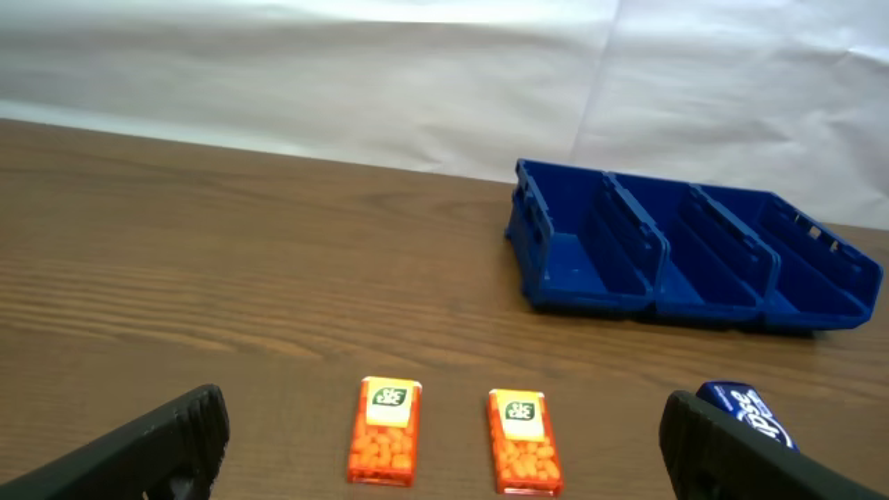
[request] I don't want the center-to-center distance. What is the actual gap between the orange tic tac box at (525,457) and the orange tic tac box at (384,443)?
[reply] around 4 centimeters
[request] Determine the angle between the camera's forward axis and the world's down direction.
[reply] around 57 degrees
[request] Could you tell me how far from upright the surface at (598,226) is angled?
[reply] around 3 degrees
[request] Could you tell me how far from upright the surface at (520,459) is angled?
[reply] around 84 degrees
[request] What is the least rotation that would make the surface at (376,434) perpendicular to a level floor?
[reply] around 83 degrees
